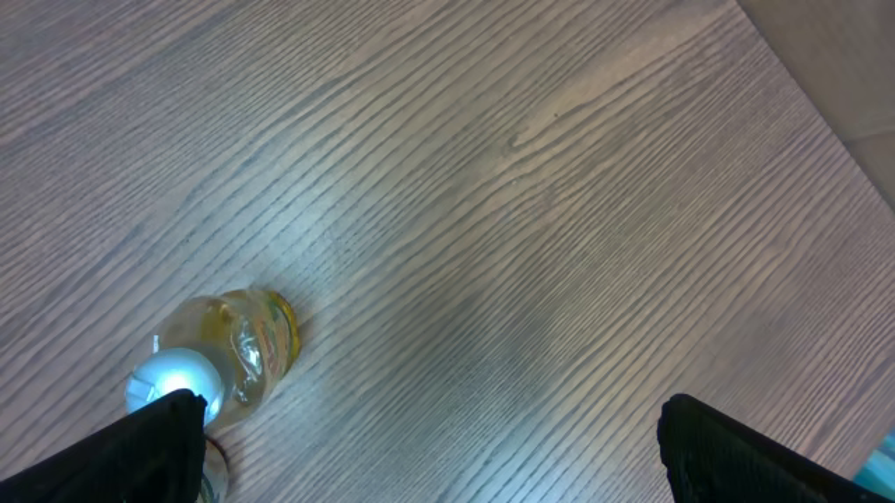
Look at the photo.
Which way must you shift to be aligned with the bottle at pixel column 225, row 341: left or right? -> Left.
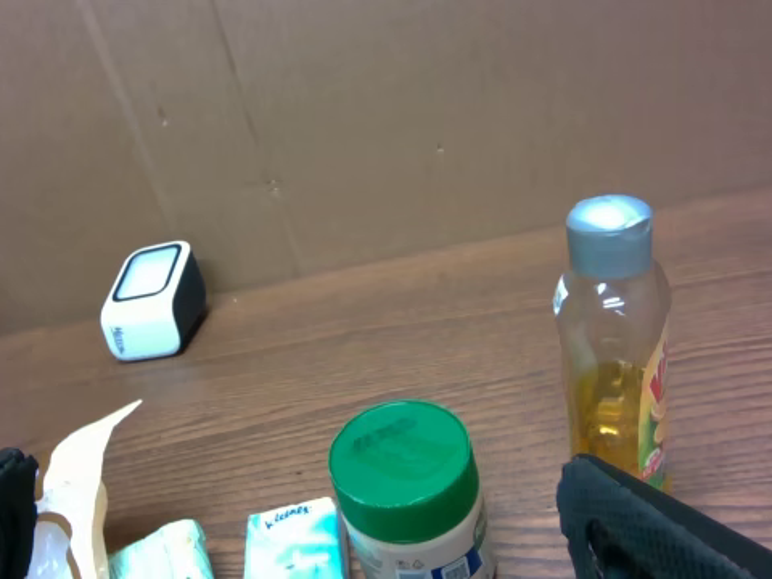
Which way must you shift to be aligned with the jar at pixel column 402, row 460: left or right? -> Right.
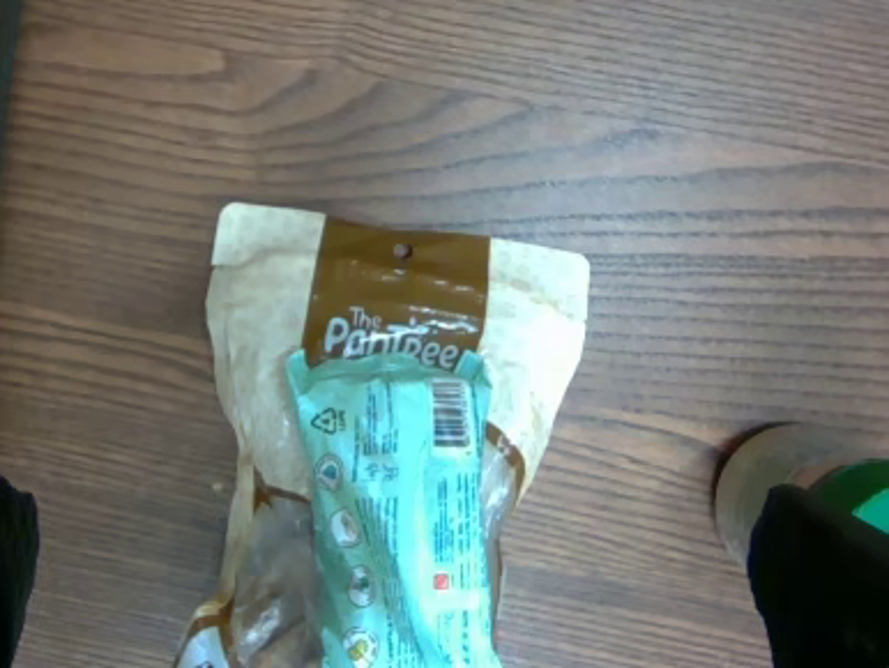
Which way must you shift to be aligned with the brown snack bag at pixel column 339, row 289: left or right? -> Left.
